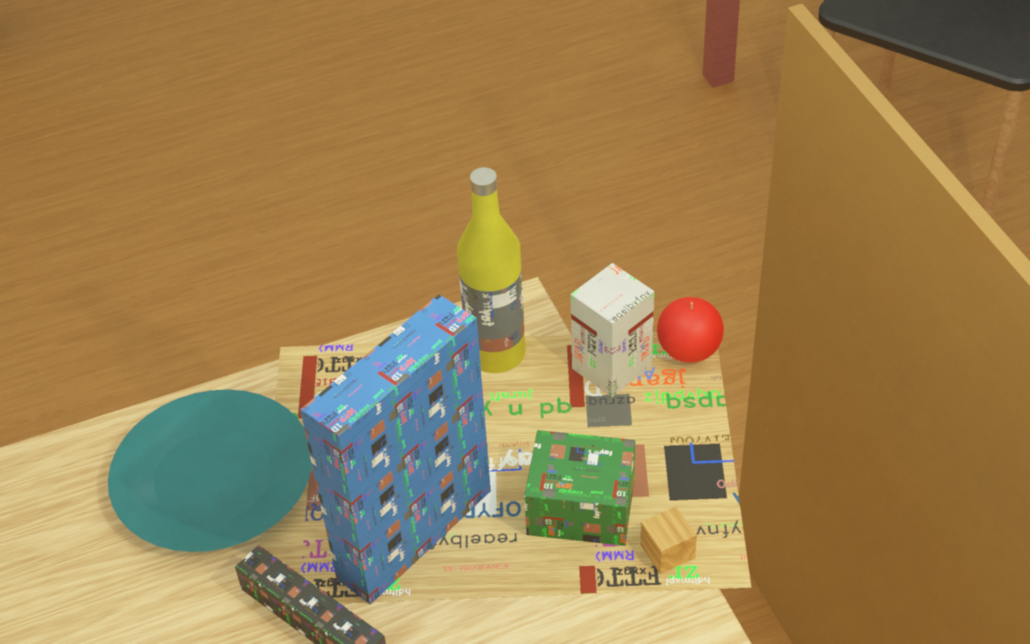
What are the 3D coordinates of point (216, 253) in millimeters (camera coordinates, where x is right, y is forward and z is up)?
(-625, 3446, 142)

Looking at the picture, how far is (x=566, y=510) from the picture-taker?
73.22 inches

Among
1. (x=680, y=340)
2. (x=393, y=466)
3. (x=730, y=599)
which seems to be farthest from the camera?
(x=730, y=599)

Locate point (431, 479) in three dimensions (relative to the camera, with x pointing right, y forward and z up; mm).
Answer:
(-92, 1823, -174)

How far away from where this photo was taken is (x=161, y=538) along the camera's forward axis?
1905mm

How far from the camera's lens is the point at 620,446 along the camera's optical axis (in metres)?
1.90

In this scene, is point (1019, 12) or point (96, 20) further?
point (96, 20)

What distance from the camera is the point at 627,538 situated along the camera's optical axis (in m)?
1.90

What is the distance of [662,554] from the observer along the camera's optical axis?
6.025 ft

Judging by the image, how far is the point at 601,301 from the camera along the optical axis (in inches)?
77.44

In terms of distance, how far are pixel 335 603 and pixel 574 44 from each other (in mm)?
2311

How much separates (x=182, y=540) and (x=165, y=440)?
0.16 m

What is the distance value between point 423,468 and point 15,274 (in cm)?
190.2

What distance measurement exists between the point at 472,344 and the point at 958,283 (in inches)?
21.90

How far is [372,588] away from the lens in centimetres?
183.8

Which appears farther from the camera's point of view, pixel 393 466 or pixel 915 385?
pixel 915 385

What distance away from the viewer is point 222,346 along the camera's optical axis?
3267 millimetres
